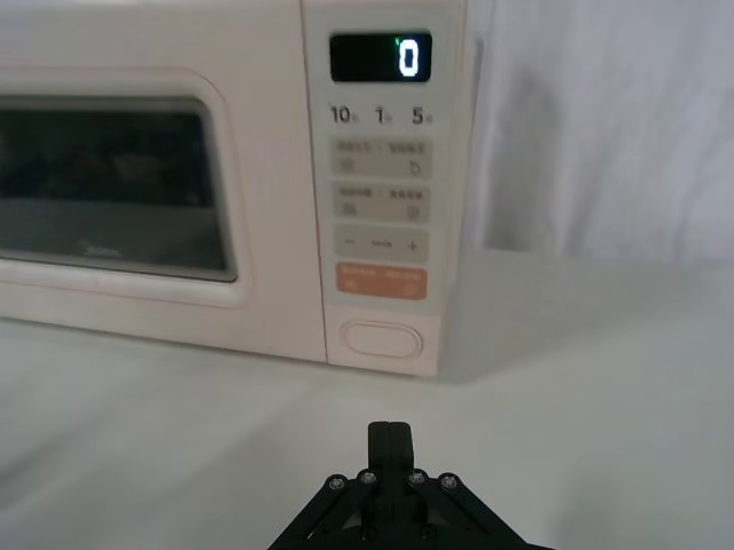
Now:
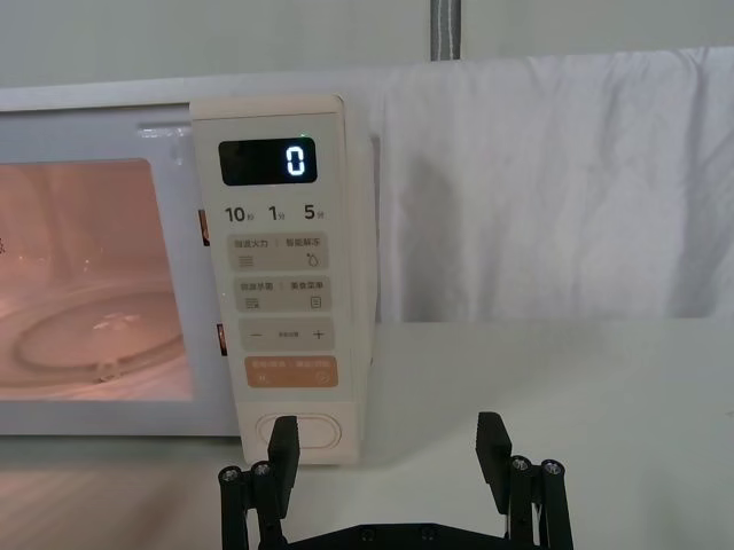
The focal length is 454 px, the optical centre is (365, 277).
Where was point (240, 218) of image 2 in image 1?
[345, 118]
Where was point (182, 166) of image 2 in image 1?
[291, 59]
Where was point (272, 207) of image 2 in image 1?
[379, 109]
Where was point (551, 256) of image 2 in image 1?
[658, 191]
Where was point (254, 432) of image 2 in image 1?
[338, 336]
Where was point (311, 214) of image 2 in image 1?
[419, 119]
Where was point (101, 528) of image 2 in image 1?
[200, 401]
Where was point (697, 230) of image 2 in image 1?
out of view
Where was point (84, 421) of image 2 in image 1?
[185, 307]
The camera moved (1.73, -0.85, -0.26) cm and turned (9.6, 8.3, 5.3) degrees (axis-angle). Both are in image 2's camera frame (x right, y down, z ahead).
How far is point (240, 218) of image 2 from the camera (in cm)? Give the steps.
Match in image 1: (345, 118)
Lens distortion: small
With the camera's turn undone = (345, 118) rotated by (-9.6, -8.3, -5.3) degrees = (270, 203)
Shift in x = 270 - 240 = 30 px
Pixels from centre = 270 - 365 = -95 px
Depth = (focal length * move right - pixels from centre * move ahead) / shift = (454 * 1.73 - (-95) * (-0.26)) / 30 = (785.42 - 24.7) / 30 = 760.72 / 30 = 25.4 cm
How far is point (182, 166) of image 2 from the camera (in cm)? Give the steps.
Match in image 1: (291, 59)
Lens distortion: small
With the camera's turn undone = (291, 59) rotated by (-9.6, -8.3, -5.3) degrees = (212, 151)
Shift in x = 212 - 182 = 30 px
Pixels from centre = 212 - 365 = -153 px
Depth = (focal length * move right - pixels from centre * move ahead) / shift = (454 * 1.73 - (-153) * (-0.26)) / 30 = (785.42 - 39.78) / 30 = 745.64 / 30 = 24.9 cm
